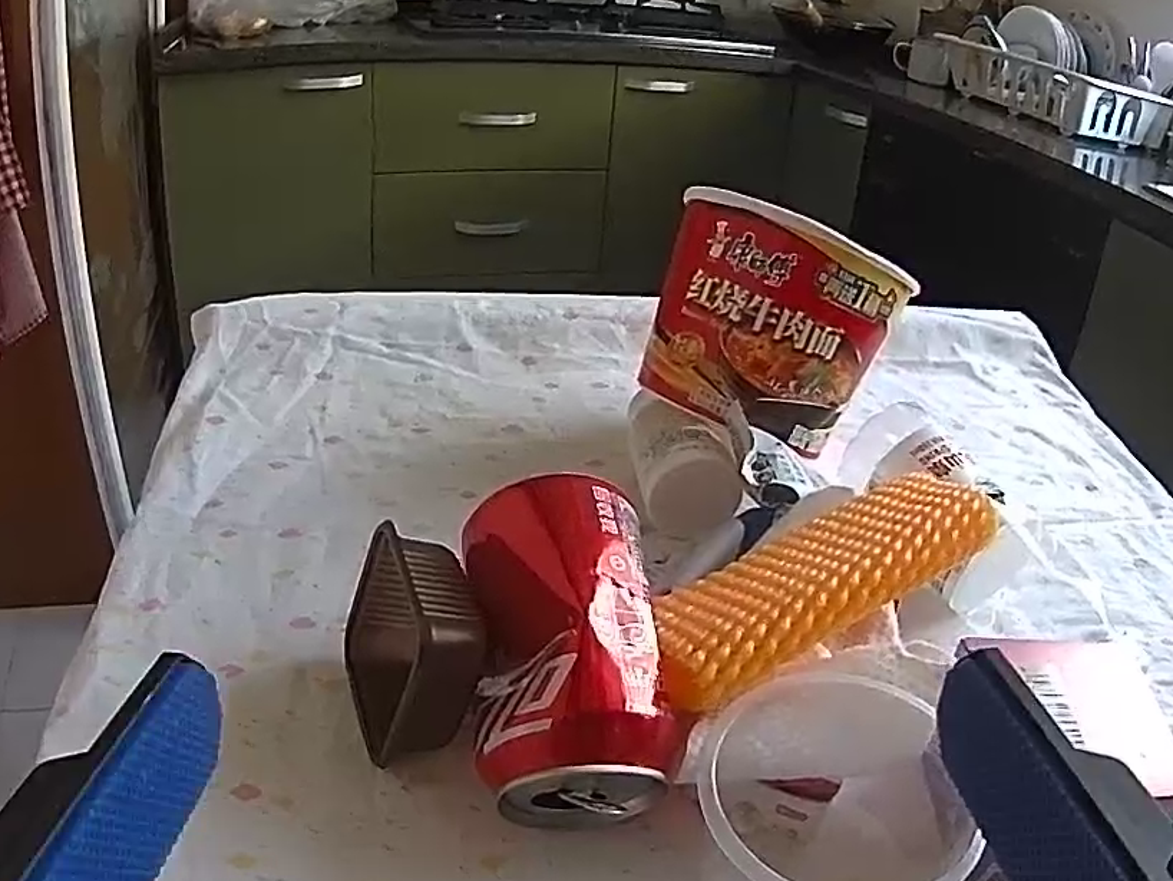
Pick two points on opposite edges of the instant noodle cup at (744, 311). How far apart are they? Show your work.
Real size ≈ 10.9 cm
Edges: (664, 278), (868, 364)
Size in the image = √((868 − 664)² + (364 − 278)²) = 221 px
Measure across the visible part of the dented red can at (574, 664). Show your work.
Real size ≈ 11.6 cm
Edges: (561, 474), (586, 826)
Size in the image = √((586 − 561)² + (826 − 474)²) = 353 px
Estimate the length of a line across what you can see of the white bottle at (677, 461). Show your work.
Real size ≈ 4.6 cm
Edges: (635, 469), (731, 453)
Size in the image = √((731 − 635)² + (469 − 453)²) = 97 px
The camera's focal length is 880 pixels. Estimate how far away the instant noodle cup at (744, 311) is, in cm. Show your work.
Distance from the camera = focal length × real size / size in the image = 880 × 10.9 / 221 = 43.4 cm
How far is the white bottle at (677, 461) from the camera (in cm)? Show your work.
Distance from the camera = focal length × real size / size in the image = 880 × 4.6 / 97 = 41.7 cm
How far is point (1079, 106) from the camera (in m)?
1.251
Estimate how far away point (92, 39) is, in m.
1.046
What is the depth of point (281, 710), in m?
0.304
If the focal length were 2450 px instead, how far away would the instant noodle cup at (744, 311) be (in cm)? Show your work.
Distance from the camera = focal length × real size / size in the image = 2450 × 10.9 / 221 = 120.8 cm
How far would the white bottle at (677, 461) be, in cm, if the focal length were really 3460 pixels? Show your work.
Distance from the camera = focal length × real size / size in the image = 3460 × 4.6 / 97 = 164.1 cm
